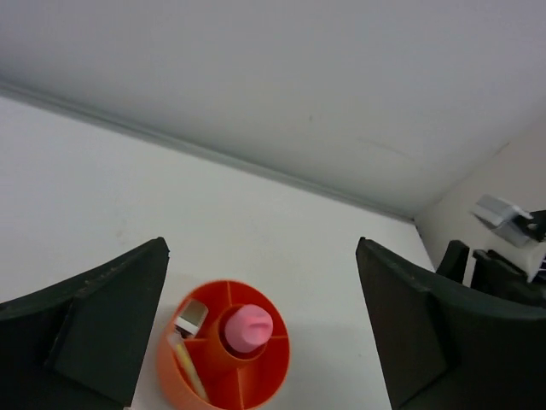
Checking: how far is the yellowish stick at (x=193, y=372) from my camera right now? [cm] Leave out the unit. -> 35.9
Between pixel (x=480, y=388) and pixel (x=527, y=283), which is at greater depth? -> pixel (x=527, y=283)
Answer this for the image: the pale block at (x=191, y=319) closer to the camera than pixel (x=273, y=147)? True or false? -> True
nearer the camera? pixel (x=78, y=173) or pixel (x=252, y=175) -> pixel (x=78, y=173)
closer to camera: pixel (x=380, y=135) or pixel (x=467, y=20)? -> pixel (x=467, y=20)
